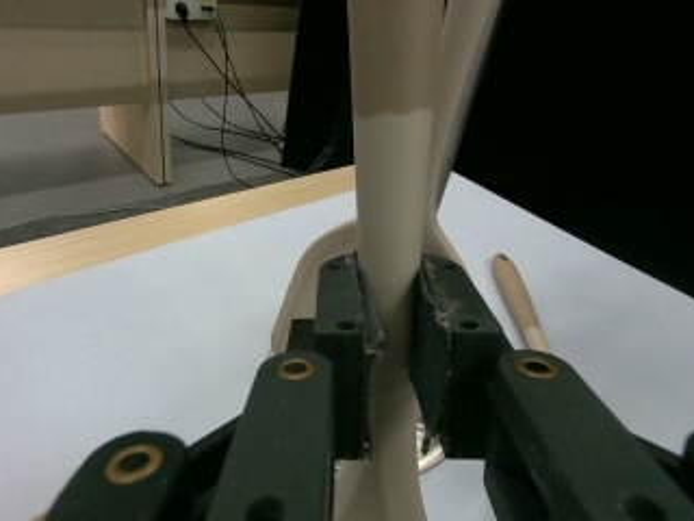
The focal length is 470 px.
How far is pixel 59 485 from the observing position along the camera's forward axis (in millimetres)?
245

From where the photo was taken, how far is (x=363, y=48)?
0.074m

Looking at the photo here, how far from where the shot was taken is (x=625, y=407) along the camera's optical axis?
0.366 metres

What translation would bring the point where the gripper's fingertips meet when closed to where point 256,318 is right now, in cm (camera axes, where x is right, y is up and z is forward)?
(-8.1, -3.8, 26.0)

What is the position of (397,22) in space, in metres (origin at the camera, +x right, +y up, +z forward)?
(0.008, 0.037, 0.074)

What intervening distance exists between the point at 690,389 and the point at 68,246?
0.562 metres

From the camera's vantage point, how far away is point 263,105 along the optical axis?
2166mm

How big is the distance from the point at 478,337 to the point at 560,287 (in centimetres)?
46.6

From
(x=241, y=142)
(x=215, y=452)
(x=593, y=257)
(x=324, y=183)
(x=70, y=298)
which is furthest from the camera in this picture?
(x=241, y=142)

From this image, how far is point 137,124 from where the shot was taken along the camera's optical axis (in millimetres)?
1794

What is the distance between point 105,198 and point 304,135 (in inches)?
29.69

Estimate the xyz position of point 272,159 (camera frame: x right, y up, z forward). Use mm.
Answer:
(-341, 461, 2157)

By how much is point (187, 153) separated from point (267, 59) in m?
0.567

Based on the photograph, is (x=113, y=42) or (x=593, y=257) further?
(x=113, y=42)

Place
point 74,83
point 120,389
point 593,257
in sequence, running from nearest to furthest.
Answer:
point 120,389 → point 593,257 → point 74,83

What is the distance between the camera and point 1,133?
1.937 metres

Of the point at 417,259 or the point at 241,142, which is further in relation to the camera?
the point at 241,142

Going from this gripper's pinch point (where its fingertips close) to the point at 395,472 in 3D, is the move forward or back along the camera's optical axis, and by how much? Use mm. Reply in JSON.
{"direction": "back", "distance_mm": 26}

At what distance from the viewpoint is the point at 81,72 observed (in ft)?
4.735

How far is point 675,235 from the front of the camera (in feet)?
3.523

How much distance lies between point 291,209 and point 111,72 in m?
1.314

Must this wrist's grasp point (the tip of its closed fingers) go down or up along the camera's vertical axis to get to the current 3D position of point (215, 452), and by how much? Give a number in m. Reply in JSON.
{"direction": "down", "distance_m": 0.019}

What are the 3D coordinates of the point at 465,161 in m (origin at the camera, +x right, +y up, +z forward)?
(0.360, 0.300, 1.429)

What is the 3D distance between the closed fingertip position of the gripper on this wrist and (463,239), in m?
0.437

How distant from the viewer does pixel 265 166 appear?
2104mm

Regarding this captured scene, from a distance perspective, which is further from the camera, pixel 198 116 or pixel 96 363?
pixel 198 116

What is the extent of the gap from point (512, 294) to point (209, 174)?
1.727 meters
